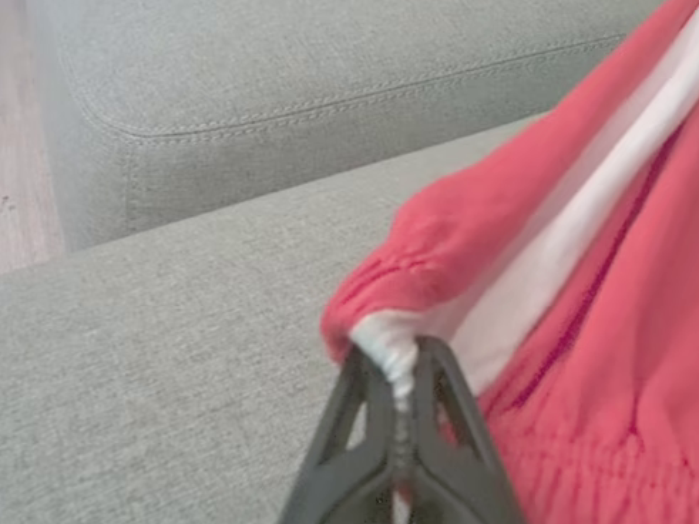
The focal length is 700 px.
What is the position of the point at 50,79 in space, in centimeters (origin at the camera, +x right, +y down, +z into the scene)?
(-22.7, -13.9, 55.5)

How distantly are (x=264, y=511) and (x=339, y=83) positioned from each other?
334mm

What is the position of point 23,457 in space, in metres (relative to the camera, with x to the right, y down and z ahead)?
(-0.077, 0.047, 0.168)

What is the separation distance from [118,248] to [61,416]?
0.086 meters

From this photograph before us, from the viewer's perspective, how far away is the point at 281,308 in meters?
0.205

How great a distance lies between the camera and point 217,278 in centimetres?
22.4

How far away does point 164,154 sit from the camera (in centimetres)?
41.2

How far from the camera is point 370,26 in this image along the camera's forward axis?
464 mm

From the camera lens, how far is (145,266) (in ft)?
0.778

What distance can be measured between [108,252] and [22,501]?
0.365 ft

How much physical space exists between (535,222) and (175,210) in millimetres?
307

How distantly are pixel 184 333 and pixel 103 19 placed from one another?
398 mm

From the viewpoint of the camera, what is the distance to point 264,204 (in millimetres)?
268

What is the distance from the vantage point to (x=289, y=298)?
208mm

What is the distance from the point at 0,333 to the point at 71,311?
21mm

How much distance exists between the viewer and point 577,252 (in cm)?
13.6

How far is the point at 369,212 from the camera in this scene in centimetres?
25.0

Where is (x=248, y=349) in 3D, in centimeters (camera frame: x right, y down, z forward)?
(-2.7, 2.4, 19.0)
